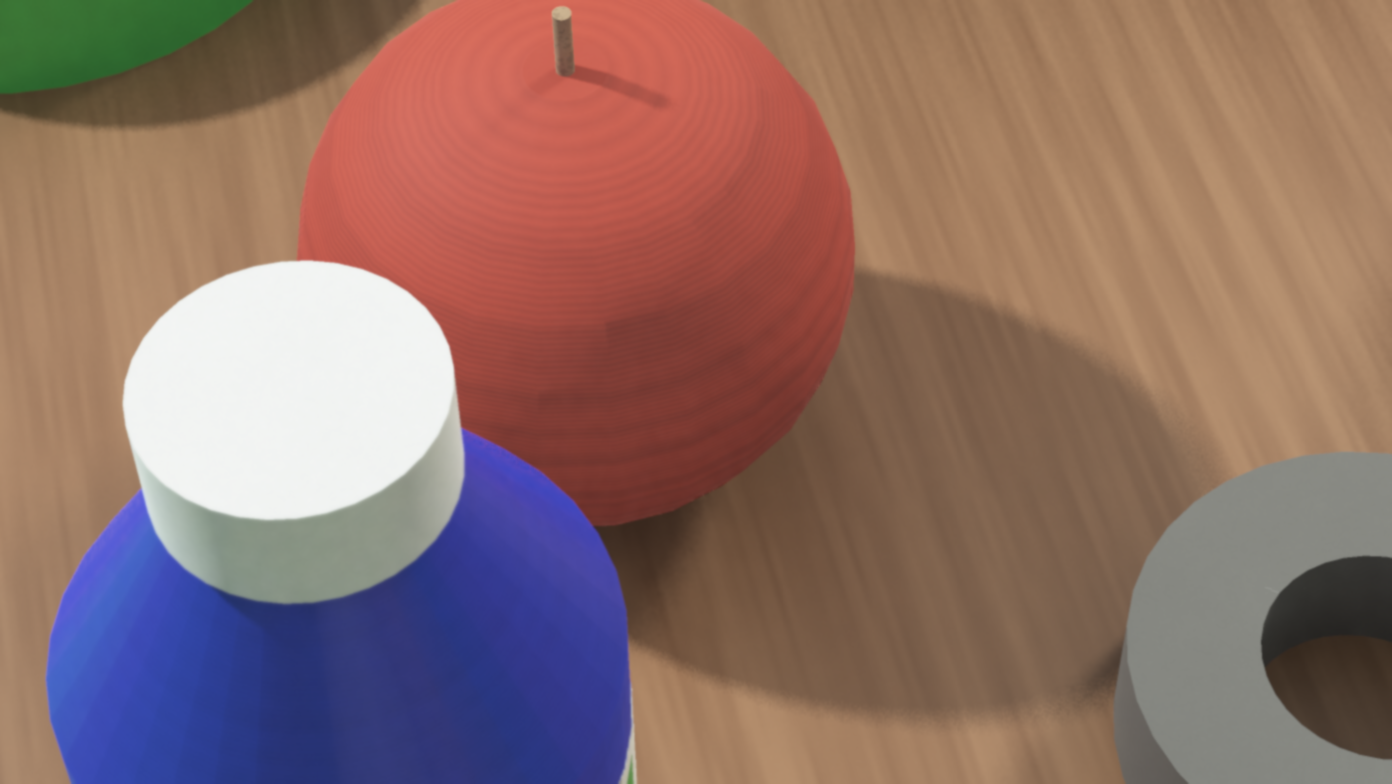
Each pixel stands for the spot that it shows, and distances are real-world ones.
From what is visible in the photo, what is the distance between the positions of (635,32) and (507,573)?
126 millimetres

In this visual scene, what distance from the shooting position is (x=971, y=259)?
0.469 meters

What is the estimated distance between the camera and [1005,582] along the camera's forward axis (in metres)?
0.432

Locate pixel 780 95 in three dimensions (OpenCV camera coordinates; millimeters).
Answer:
(11, -40, 408)

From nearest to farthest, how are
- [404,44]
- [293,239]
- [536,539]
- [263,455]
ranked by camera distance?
[263,455]
[536,539]
[404,44]
[293,239]

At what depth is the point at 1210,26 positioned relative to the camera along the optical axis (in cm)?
50.0

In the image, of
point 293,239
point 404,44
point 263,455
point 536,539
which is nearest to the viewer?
point 263,455

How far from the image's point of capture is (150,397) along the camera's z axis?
27.8cm

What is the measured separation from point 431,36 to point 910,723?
0.113 metres

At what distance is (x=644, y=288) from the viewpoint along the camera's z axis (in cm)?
38.8

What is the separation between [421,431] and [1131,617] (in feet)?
0.512

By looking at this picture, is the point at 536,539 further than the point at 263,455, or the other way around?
the point at 536,539

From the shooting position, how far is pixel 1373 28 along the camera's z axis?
0.499 metres

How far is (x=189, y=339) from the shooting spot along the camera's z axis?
282 mm

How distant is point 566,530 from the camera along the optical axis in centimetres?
31.0

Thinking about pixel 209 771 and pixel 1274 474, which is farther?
pixel 1274 474

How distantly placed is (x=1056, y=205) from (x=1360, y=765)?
0.389 feet

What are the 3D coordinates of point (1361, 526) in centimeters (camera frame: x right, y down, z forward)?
(9.0, 1.8, 41.3)

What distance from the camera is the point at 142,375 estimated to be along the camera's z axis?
10.99 inches

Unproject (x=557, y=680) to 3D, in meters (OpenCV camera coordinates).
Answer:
(-0.014, 0.028, 0.299)

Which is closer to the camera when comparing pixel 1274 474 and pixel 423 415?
pixel 423 415

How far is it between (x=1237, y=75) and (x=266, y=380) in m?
0.253
